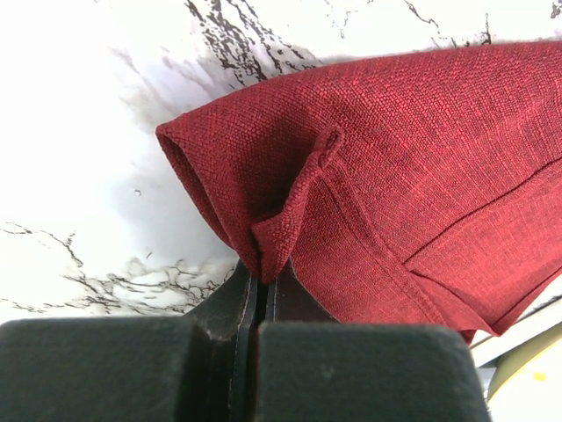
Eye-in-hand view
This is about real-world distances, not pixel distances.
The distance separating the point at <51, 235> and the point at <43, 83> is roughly 53mm.
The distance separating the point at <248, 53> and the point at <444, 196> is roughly 115mm.
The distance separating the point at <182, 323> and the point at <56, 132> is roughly 88mm.
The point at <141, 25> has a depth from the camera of 86mm.
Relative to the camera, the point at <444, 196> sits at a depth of 164mm.
